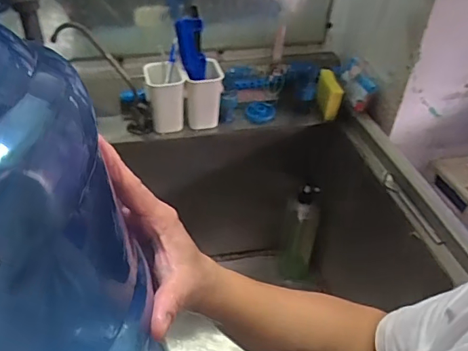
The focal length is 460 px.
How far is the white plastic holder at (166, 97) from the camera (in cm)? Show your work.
Edge pixels: (162, 61), (171, 133)
Actual size ≈ 14.2 cm
Size in pixels = √((171 − 162)² + (133 − 61)²) = 73 px
Distance from the camera = focal length × actual size / size in pixels = 460 × 14.2 / 73 = 89.5 cm
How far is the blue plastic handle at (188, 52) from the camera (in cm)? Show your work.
Edge pixels: (187, 17), (193, 80)
Actual size ≈ 12.1 cm
Size in pixels = √((193 − 187)² + (80 − 17)²) = 63 px
Distance from the camera = focal length × actual size / size in pixels = 460 × 12.1 / 63 = 88.3 cm
